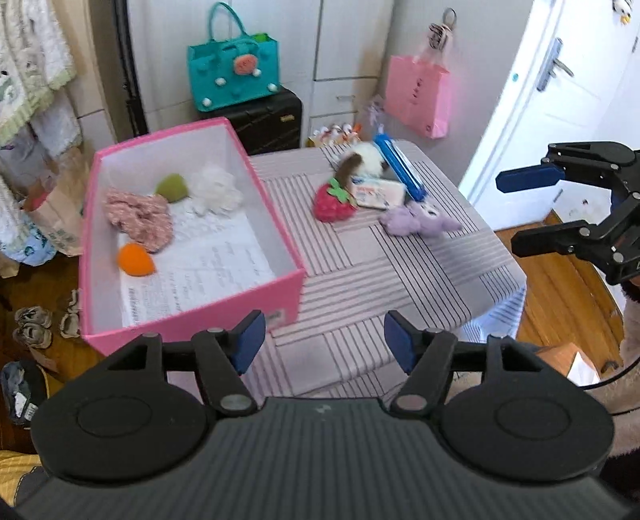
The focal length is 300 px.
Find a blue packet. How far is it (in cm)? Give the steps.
Location: (400, 168)
Edge pixels: (379, 134), (423, 200)
Apparent span = √((423 − 379)² + (200 − 134)²) = 79 px
Actual span ≈ 12.6 cm
Distance = focal length × actual span / apparent span = 300 × 12.6 / 79 = 47.8 cm
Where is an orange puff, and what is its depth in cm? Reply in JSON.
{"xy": [136, 260], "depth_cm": 31.7}
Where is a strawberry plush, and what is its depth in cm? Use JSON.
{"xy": [332, 204], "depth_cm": 41.5}
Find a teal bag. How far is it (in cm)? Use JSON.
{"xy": [234, 60], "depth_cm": 75.2}
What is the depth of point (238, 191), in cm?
39.5
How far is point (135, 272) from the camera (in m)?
0.318
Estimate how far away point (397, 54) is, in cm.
108.6
